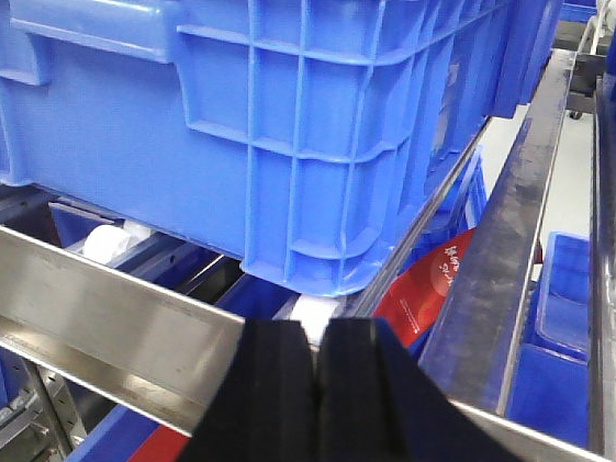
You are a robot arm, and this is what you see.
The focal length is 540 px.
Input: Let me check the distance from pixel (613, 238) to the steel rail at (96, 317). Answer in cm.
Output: about 38.4 centimetres
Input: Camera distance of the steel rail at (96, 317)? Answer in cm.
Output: about 31.0 centimetres
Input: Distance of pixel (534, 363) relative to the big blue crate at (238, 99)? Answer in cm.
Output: about 69.8 centimetres
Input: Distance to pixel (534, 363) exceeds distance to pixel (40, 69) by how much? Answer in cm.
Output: about 48.0 centimetres
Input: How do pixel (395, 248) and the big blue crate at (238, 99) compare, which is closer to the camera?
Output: the big blue crate at (238, 99)
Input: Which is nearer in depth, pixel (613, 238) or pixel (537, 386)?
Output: pixel (613, 238)
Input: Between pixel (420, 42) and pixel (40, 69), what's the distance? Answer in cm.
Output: about 22.1 centimetres
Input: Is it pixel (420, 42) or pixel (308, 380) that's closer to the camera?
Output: pixel (308, 380)
